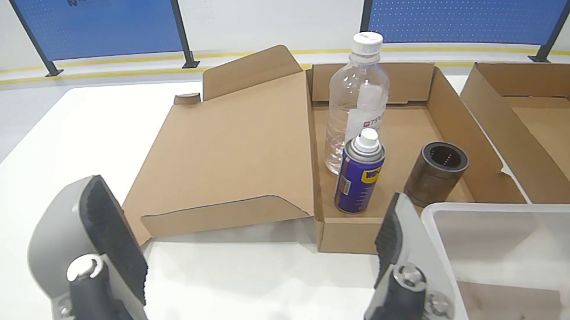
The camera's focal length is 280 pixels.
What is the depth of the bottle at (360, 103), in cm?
31.0
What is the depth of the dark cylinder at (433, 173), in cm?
30.5
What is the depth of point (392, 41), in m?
2.229
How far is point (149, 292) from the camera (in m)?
0.316
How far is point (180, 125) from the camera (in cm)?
50.6
